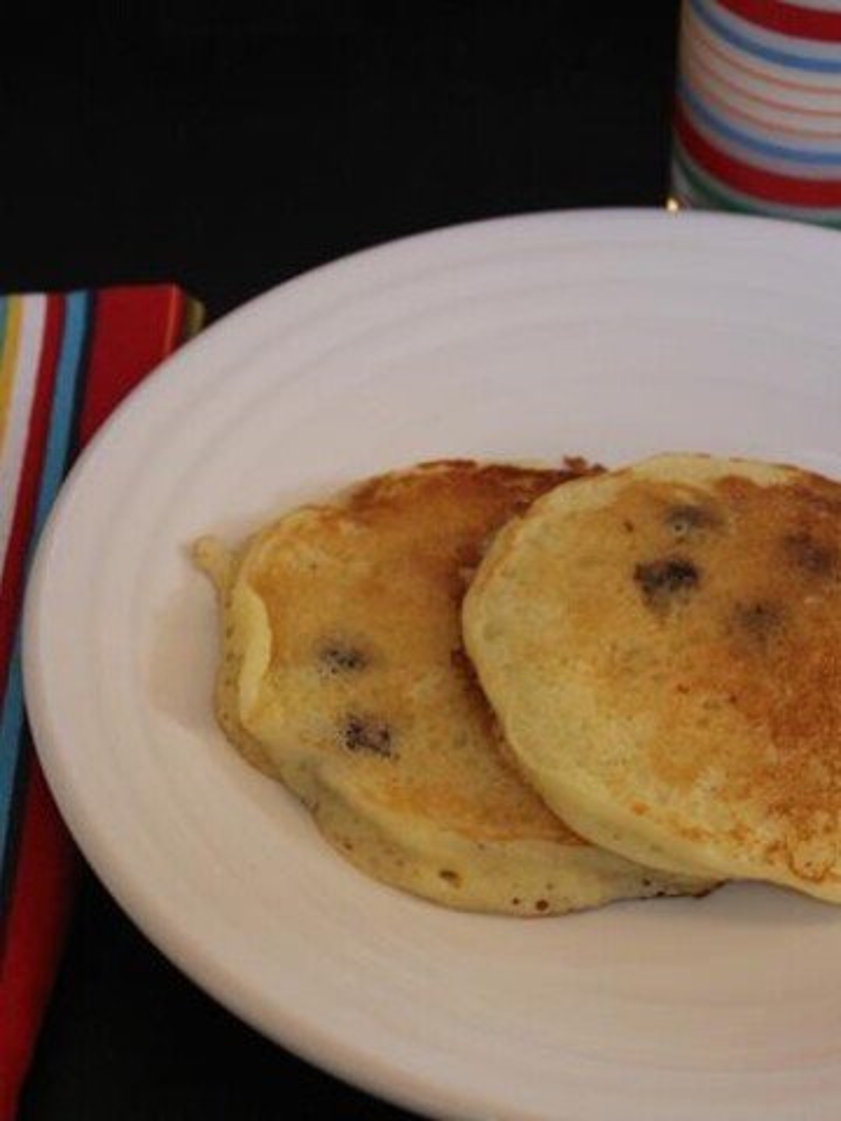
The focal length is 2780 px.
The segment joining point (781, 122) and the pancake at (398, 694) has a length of 199 mm.
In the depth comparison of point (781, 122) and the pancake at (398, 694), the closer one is the pancake at (398, 694).
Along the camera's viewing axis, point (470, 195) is 769 mm out.
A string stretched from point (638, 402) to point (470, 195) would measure 136 mm.
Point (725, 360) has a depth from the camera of 661 mm.
